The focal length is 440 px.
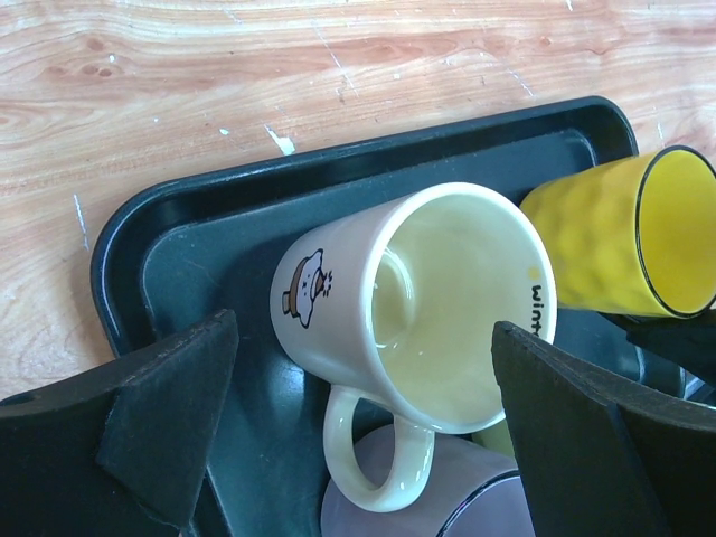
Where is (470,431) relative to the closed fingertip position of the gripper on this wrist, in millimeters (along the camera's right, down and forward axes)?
(34, 32, -12)

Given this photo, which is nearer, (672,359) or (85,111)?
(85,111)

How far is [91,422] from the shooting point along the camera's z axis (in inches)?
2.83

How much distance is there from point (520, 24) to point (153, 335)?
0.294 m

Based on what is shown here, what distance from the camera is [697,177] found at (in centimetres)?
23.2

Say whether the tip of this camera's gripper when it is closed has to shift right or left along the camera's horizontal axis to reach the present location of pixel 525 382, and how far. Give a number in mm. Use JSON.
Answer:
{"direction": "right", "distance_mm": 44}

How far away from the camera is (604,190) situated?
222 mm

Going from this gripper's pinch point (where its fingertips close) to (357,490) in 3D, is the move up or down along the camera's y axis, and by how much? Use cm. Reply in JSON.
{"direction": "down", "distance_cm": 6.4}

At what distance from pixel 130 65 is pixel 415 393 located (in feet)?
0.583

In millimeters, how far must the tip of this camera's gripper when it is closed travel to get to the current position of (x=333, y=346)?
12

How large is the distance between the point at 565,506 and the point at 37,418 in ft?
0.326

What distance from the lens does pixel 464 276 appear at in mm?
189

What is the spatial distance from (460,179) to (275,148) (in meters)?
0.112

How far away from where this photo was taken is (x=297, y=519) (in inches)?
8.18

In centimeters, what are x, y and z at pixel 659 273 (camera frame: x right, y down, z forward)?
(16.8, 0.1, 24.6)

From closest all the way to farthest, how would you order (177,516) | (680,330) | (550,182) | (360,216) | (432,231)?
(177,516), (360,216), (432,231), (680,330), (550,182)

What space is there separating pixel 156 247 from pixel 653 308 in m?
0.235

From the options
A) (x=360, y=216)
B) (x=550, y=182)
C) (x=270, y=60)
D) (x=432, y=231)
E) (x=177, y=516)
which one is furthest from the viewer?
(x=550, y=182)

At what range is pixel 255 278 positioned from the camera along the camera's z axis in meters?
0.202

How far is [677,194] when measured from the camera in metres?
0.241

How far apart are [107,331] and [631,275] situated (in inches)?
9.02

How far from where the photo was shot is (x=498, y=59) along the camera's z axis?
280mm

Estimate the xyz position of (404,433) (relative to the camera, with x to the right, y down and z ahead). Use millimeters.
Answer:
(13, 53, 144)

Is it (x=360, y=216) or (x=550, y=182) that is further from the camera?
(x=550, y=182)

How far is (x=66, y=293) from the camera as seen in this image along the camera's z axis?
0.169 meters

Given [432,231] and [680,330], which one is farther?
[680,330]

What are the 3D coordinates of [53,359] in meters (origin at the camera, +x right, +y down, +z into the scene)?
(-0.120, 0.033, 0.166)
